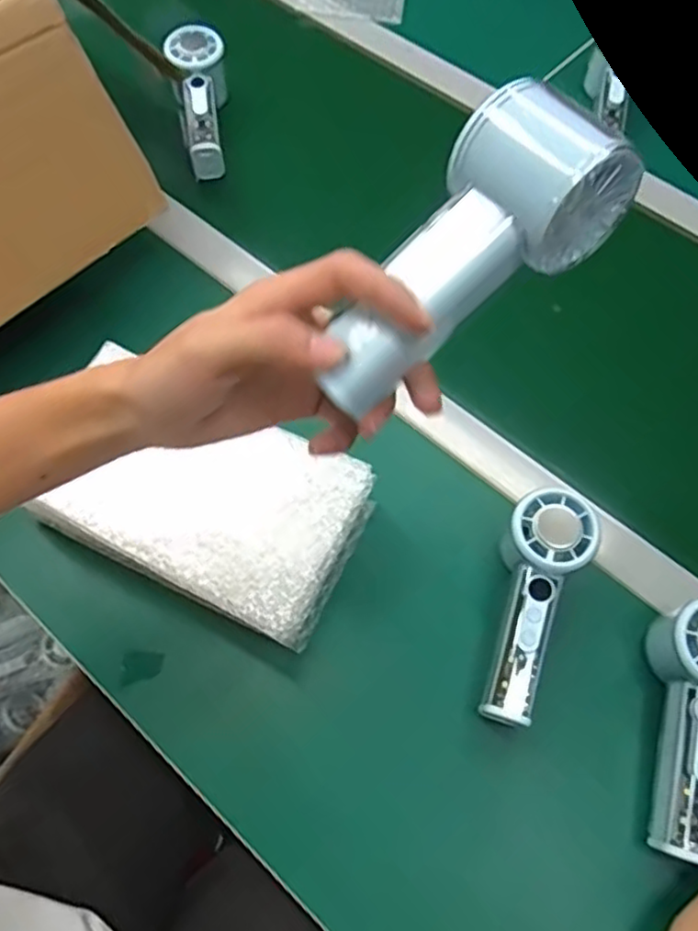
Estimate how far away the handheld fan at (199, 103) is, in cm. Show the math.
Edges: (185, 24), (220, 179)
Physical size ≈ 15.9 cm
Size in pixels = √((220 - 185)² + (179 - 24)²) = 159 px
Focal length ≈ 680 px
Depth = focal length × physical size / size in pixels = 680 × 15.9 / 159 = 68.0 cm
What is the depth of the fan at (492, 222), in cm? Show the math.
Edges: (569, 99), (352, 421)
Physical size ≈ 16.2 cm
Size in pixels = √((569 - 352)² + (421 - 99)²) = 388 px
Depth = focal length × physical size / size in pixels = 680 × 16.2 / 388 = 28.4 cm
